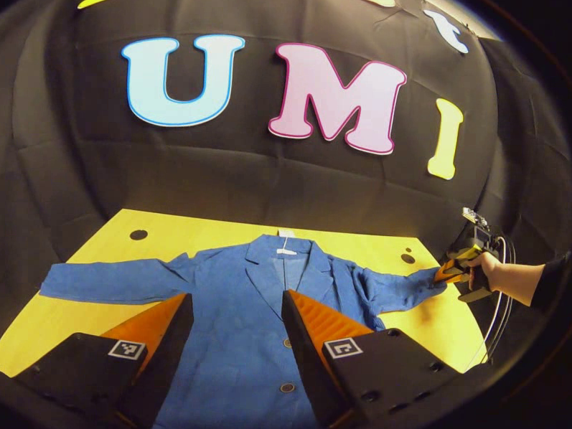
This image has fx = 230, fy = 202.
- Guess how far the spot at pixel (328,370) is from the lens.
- 0.066 m.
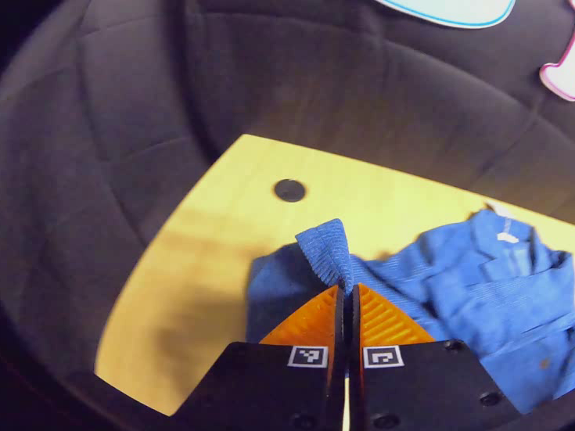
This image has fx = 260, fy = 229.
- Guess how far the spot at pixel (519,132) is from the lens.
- 0.267 m.
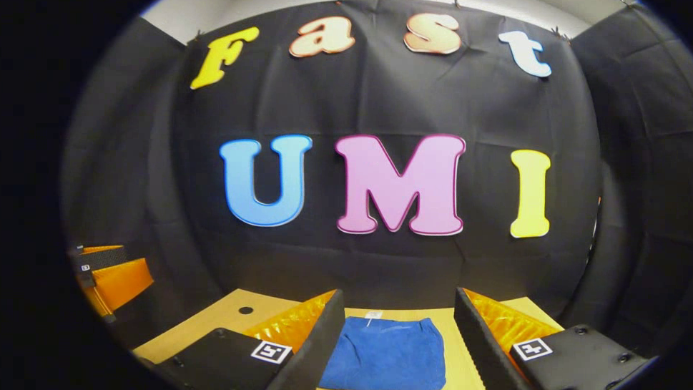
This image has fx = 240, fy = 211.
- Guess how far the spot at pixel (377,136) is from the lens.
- 0.604 m.
